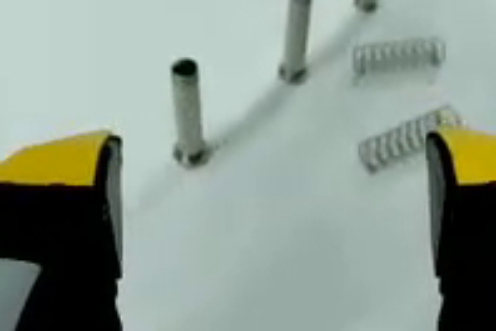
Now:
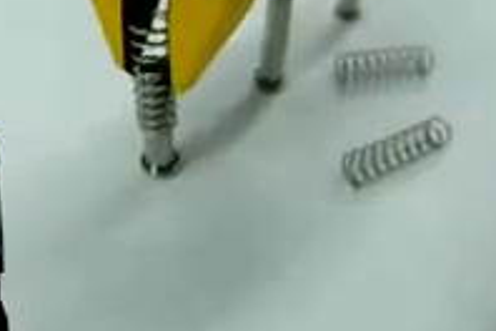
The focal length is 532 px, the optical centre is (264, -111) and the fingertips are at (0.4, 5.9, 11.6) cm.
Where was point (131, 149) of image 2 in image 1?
[164, 140]
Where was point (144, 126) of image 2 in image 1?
[178, 117]
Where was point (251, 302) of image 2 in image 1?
[274, 281]
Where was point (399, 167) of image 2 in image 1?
[412, 153]
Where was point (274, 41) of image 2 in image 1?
[296, 37]
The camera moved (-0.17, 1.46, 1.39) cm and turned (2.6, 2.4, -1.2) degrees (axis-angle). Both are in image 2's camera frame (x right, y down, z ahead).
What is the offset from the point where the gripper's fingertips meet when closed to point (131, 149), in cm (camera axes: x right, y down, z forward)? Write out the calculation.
In image 1: (164, 140)
Lens distortion: too large to triangulate
Estimated depth ≈ 21.1 cm
Right of the camera ≈ -5.9 cm
Down from the camera ≈ 11.5 cm
Offset = (right, down, depth) - fingertips = (-5.9, 11.5, 21.1) - (0.4, 5.9, 11.6) = (-6.3, 5.6, 9.5) cm
Between the fingers? no
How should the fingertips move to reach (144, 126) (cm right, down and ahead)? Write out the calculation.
In image 1: (178, 117)
Lens distortion: too large to triangulate
Estimated depth ≈ 18.8 cm
Right of the camera ≈ -4.7 cm
Down from the camera ≈ 9.2 cm
Offset = (right, down, depth) - fingertips = (-4.7, 9.2, 18.8) - (0.4, 5.9, 11.6) = (-5.1, 3.3, 7.2) cm
Between the fingers? no
